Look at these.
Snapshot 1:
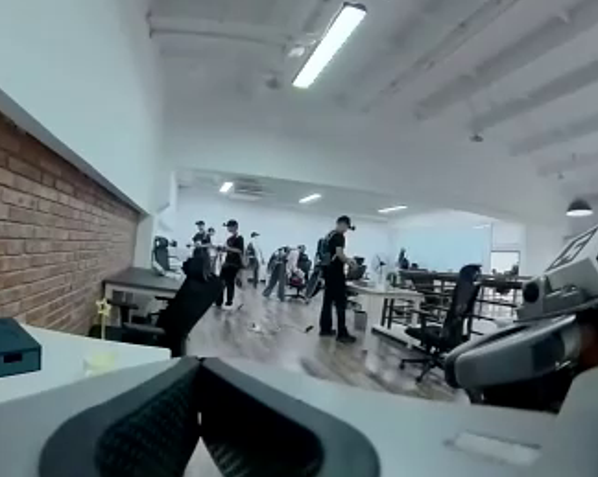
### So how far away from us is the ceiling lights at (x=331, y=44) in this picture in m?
Close to 2.19m.

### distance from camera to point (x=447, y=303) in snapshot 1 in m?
The depth is 4.84m.

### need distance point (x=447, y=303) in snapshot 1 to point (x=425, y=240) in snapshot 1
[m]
Estimated: 1.40m.

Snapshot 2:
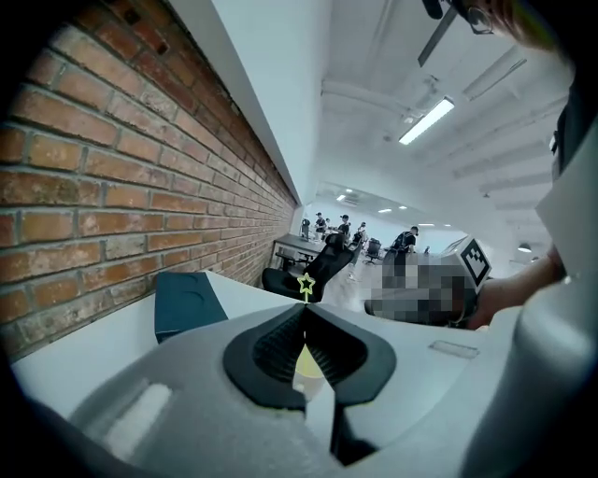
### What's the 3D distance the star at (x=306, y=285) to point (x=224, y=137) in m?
They're about 0.60m apart.

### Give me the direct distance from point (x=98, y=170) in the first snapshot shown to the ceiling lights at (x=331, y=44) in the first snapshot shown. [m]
About 2.15m, straight-line.

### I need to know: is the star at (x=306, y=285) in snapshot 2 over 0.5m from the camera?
No.

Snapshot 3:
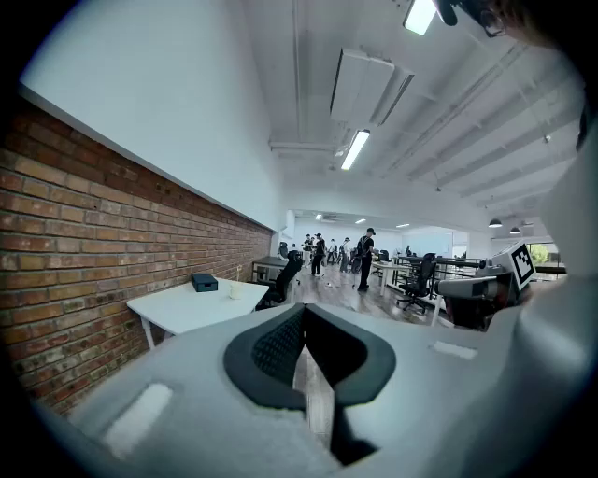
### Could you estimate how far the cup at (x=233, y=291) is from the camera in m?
Roughly 0.81m from the viewpoint.

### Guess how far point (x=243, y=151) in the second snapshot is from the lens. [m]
I'd estimate 0.61m.

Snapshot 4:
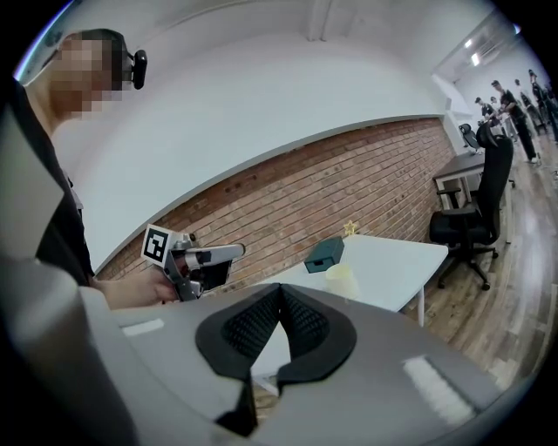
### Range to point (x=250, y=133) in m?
Its depth is about 0.68m.

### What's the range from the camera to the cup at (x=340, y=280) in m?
Somewhere near 0.34m.

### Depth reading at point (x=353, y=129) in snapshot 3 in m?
1.68m.

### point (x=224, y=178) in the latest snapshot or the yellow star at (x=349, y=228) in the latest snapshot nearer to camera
That would be the yellow star at (x=349, y=228) in the latest snapshot.

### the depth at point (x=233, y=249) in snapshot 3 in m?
Roughly 1.70m from the viewpoint.

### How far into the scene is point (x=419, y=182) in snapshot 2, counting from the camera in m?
About 2.73m from the camera.

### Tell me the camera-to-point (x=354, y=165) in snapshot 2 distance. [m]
Roughly 2.84m from the viewpoint.

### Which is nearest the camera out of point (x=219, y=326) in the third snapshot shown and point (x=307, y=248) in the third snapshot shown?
The nearer one is point (x=219, y=326) in the third snapshot shown.

